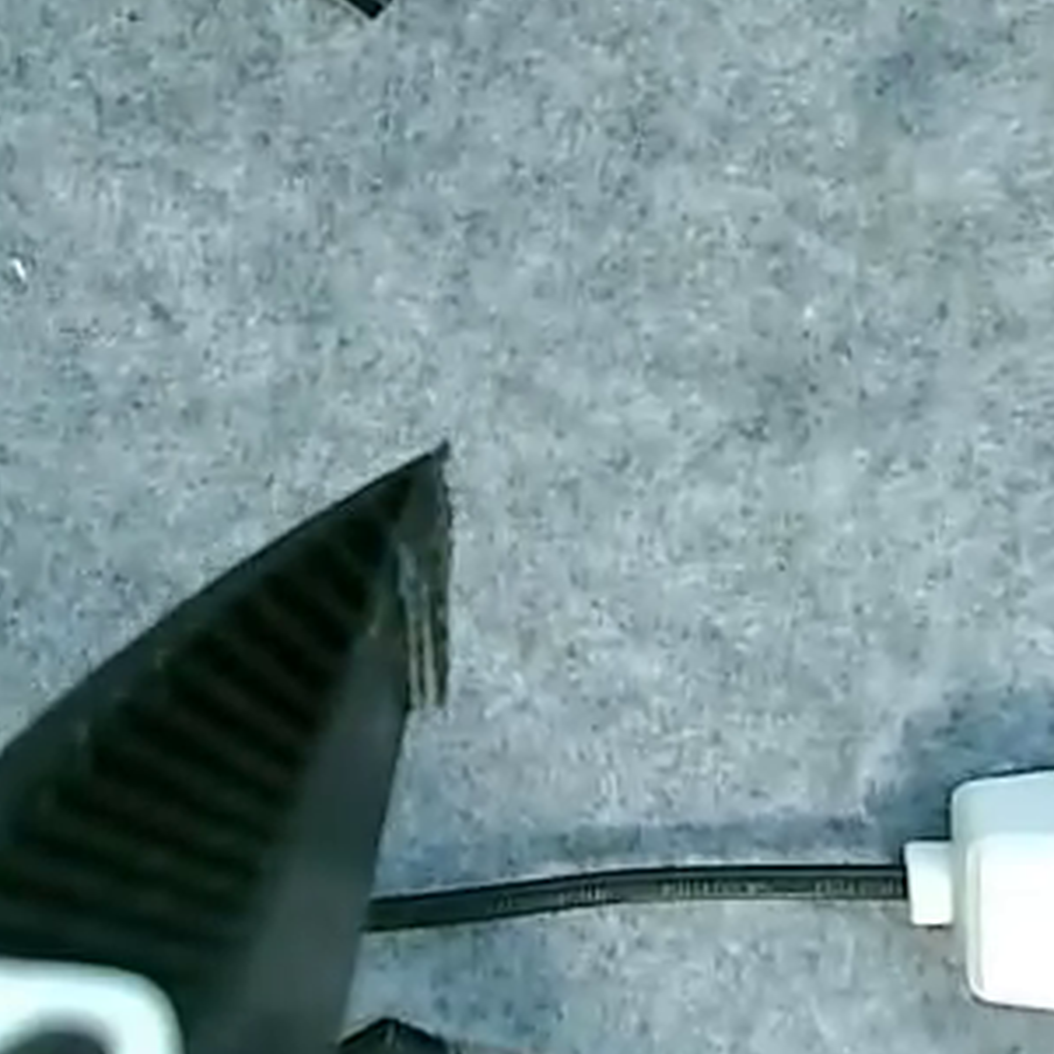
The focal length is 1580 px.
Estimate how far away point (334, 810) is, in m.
0.105
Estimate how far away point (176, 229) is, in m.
0.269
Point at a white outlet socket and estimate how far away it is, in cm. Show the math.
Position in the image: (1041, 877)
Opposite edges: (1038, 772), (1038, 1010)
Size in the image = 1010 - 772 = 238 px
Actual size ~ 3.4 cm
Distance from the camera = focal length * actual size / size in the image = 1580 * 3.4 / 238 = 22.6 cm
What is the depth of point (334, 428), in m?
0.268
